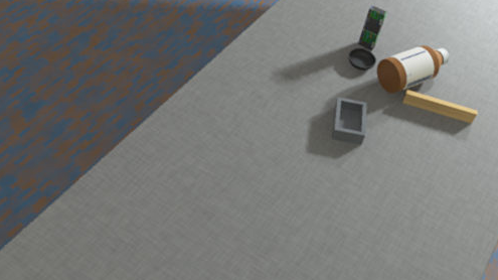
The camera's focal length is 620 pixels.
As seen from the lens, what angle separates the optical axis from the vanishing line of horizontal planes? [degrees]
around 50 deg
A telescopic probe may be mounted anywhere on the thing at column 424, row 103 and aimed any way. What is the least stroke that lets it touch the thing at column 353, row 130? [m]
around 0.08m
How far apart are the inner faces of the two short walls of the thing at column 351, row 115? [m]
around 0.06m
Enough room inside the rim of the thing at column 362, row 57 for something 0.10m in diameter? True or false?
false
